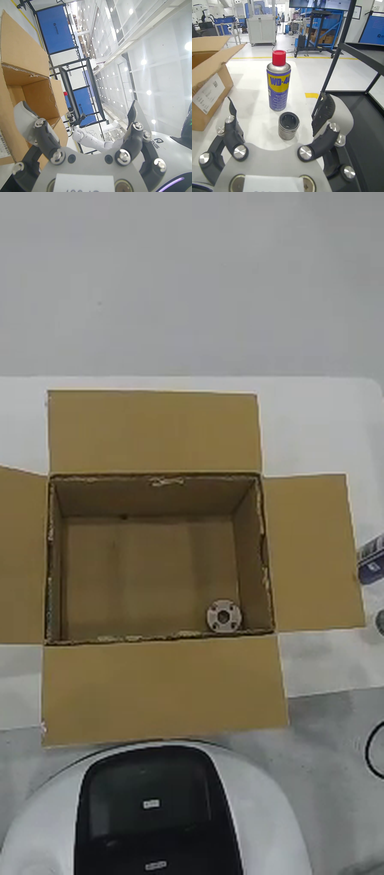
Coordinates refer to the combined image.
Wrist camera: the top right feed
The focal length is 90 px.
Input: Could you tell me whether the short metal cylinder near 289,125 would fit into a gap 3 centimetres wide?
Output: No.
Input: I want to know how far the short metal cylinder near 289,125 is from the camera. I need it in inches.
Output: The short metal cylinder near 289,125 sits about 8.6 inches away.
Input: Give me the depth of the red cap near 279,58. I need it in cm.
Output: It's 19.8 centimetres away.
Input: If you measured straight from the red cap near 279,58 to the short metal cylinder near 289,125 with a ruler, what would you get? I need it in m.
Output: Around 0.165 metres, point to point.
